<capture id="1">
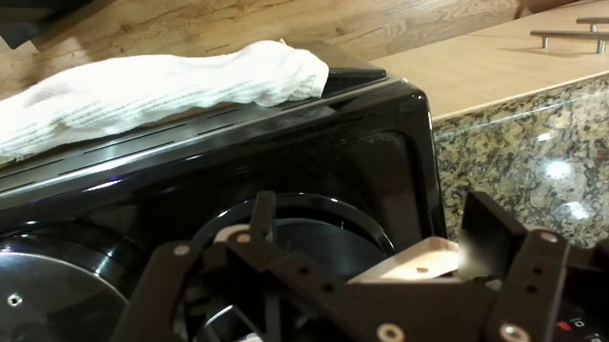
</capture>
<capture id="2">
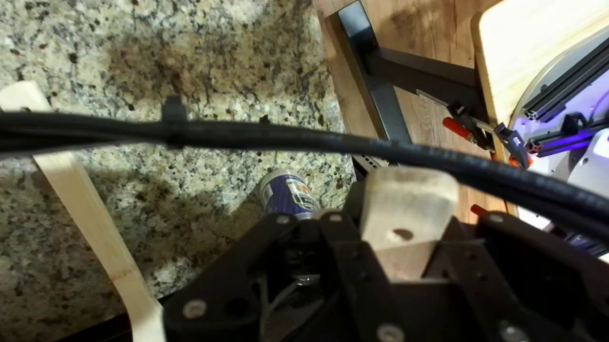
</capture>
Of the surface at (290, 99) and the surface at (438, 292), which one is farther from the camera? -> the surface at (290, 99)
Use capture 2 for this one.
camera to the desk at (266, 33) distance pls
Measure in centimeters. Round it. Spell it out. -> twenty-eight centimetres
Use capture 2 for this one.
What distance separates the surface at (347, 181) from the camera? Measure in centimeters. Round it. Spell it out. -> thirty-six centimetres
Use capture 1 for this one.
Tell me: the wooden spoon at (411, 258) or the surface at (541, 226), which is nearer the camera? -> the wooden spoon at (411, 258)
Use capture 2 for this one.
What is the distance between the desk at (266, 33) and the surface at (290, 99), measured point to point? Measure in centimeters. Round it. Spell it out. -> six centimetres
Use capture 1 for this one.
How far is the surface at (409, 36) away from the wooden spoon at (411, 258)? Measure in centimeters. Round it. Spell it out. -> one hundred twenty centimetres
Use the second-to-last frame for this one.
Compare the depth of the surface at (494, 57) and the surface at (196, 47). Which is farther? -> the surface at (196, 47)
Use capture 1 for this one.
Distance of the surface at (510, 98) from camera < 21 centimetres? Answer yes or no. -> no
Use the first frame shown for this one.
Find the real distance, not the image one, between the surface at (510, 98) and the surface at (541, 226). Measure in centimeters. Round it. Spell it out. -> seventeen centimetres
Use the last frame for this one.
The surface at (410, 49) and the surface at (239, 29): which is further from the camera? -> the surface at (410, 49)
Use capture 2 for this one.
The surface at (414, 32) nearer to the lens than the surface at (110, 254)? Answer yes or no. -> no
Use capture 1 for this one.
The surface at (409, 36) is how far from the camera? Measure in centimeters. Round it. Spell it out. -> one hundred twenty-three centimetres
